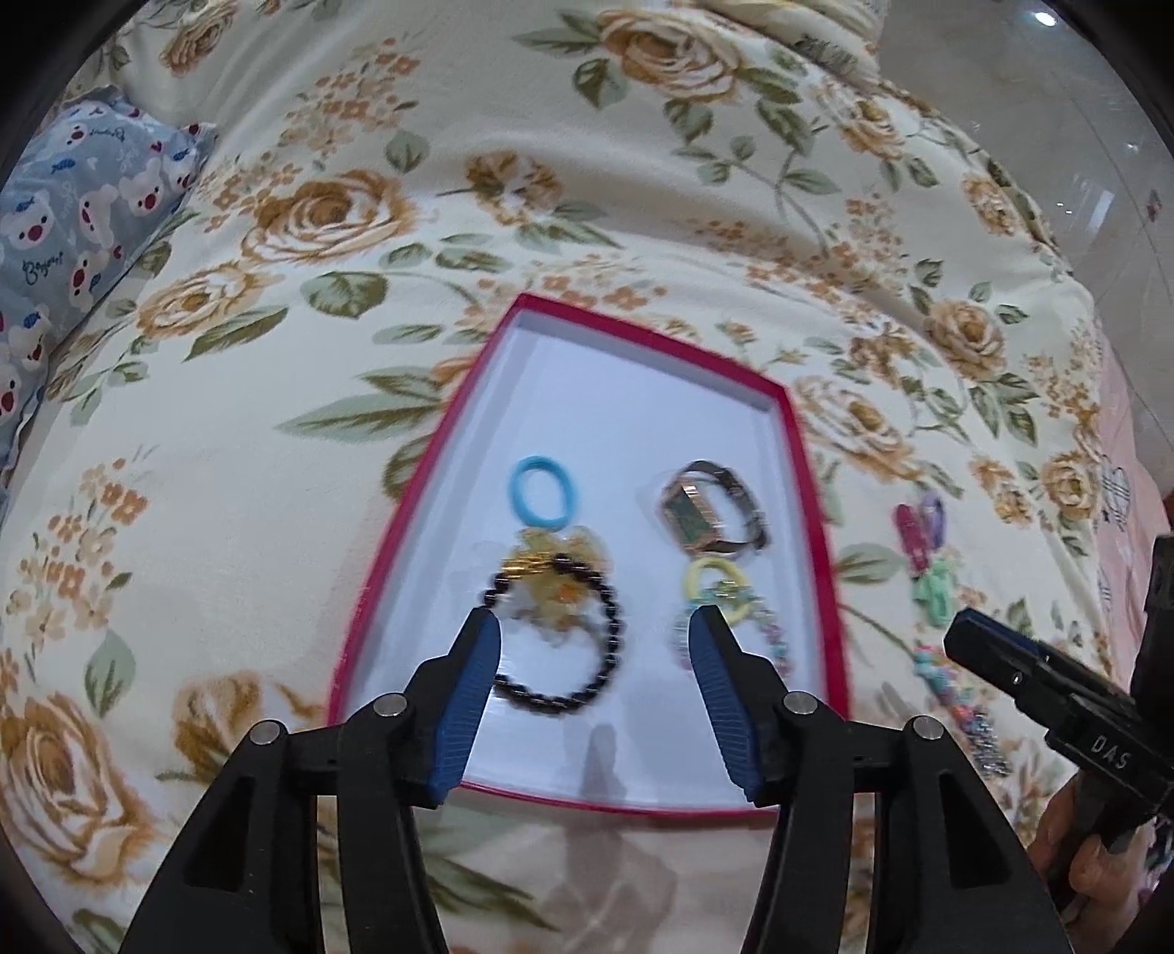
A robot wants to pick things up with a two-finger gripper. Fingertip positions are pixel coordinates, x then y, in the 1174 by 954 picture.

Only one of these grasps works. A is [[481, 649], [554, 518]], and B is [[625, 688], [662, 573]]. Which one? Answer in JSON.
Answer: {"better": "A", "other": "misses"}

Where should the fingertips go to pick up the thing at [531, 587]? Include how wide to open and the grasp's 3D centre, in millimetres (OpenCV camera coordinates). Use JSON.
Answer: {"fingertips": [[484, 553], [641, 641]], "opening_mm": 77, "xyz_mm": [-14, 40, 188]}

